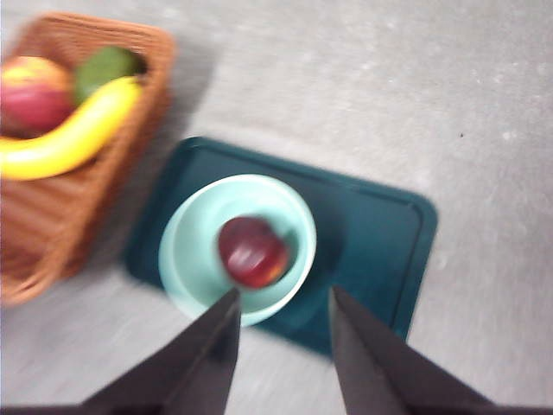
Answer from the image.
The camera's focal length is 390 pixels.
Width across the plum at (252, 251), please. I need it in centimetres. 6.0 cm.
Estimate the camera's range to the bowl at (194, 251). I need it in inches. 13.1 in.
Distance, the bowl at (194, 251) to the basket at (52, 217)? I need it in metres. 0.180 m.
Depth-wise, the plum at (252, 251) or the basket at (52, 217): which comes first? The plum.
